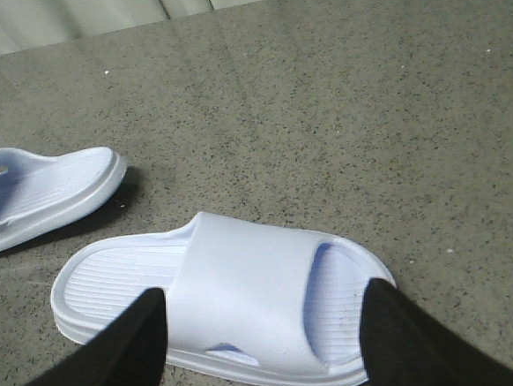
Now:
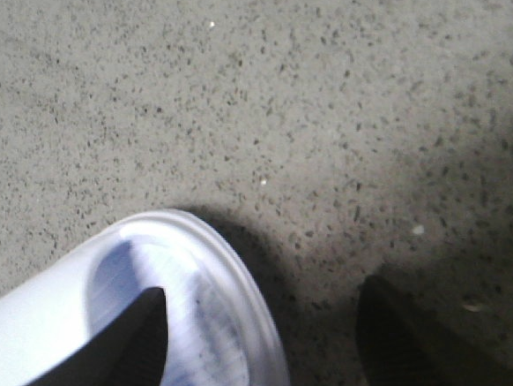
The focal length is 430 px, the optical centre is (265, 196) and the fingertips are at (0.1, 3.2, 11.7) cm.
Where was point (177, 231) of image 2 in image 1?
[367, 255]
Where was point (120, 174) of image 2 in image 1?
[323, 209]
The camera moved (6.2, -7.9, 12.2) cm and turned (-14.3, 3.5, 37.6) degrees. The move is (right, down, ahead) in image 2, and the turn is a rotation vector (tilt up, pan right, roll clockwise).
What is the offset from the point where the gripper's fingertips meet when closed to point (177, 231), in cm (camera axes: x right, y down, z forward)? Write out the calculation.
Same point in image 1: (367, 255)
Lens distortion: small
Without the rotation = (367, 255) rotated by (14.3, -3.5, -37.6) degrees = (323, 88)
Parallax in x = 323 − 177 = 146 px
Pixels from centre = 323 − 265 = 58 px
Depth = (focal length × move right − pixels from centre × move ahead) / parallax = (430 × 6.2 − 58 × 12.2) / 146 = (2666 − 707.6) / 146 = 1958.4 / 146 = 13.4 cm
Right of the camera = (x − centre x) × depth / focal length = (177 − 265) × 13.4 / 430 = -2.7 cm
Down from the camera = (y − centre y) × depth / focal length = (231 − 196) × 13.4 / 430 = 1.1 cm
From the fingertips = (right, down, depth) − fingertips = (-2.7, 1.1, 13.4) − (0.1, 3.2, 11.7) = (-2.8, -2.1, 1.7) cm
Would the fingertips close on that exact spot? no
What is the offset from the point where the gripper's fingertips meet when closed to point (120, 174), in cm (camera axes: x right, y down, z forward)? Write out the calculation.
Same point in image 1: (323, 209)
Lens distortion: small
Without the rotation = (323, 209) rotated by (14.3, -3.5, -37.6) degrees = (261, 77)
Parallax in x = 261 − 120 = 141 px
Pixels from centre = 261 − 265 = -4 px
Depth = (focal length × move right − pixels from centre × move ahead) / parallax = (430 × 6.2 − (-4) × 12.2) / 141 = (2666 − (-48.8)) / 141 = 2714.8 / 141 = 19.3 cm
Right of the camera = (x − centre x) × depth / focal length = (120 − 265) × 19.3 / 430 = -6.5 cm
Down from the camera = (y − centre y) × depth / focal length = (174 − 196) × 19.3 / 430 = -1.0 cm
From the fingertips = (right, down, depth) − fingertips = (-6.5, -1.0, 19.3) − (0.1, 3.2, 11.7) = (-6.6, -4.2, 7.6) cm
Would the fingertips close on that exact spot? no
